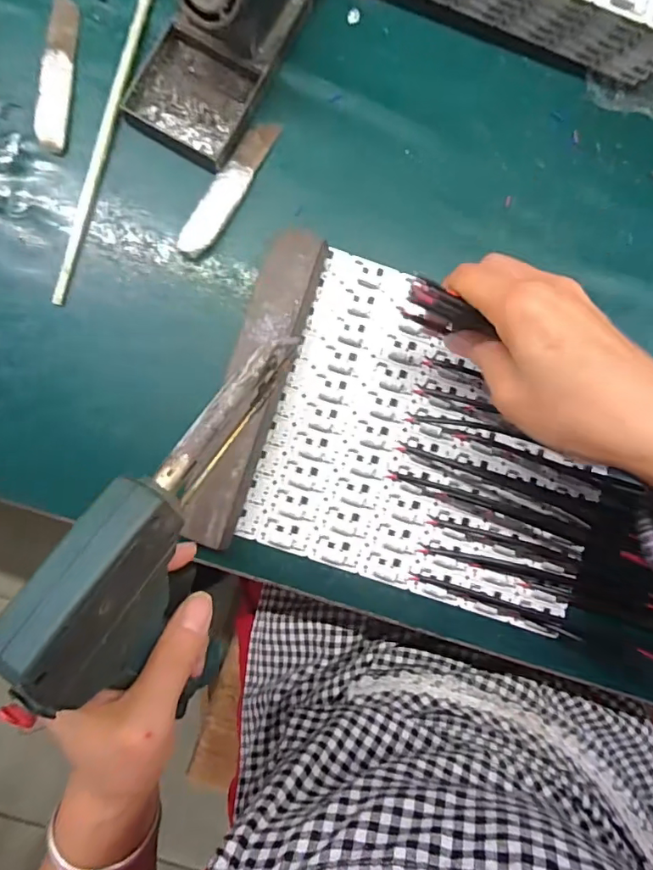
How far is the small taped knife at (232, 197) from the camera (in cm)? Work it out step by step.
Opposite edges: (271, 123), (185, 257)
True span across the line of sight ≈ 10.3 cm
Span in pixels = √((271 − 185)² + (257 − 123)²) = 159 px
Focal length ≈ 510 px
Depth = focal length × true span ÷ span in pixels = 510 × 10.3 ÷ 159 = 33.0 cm
